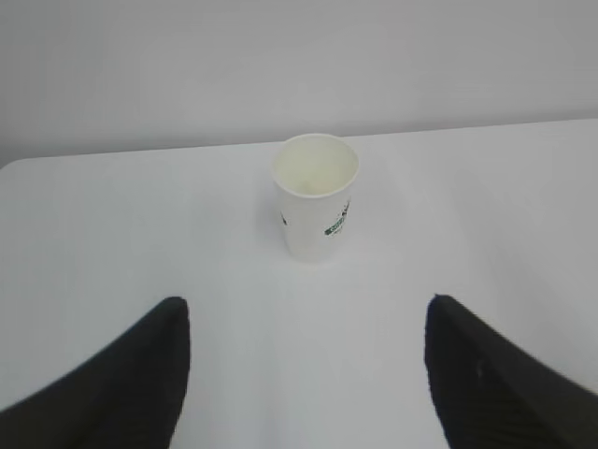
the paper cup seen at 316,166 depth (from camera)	48 cm.
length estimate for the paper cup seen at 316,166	13 cm.
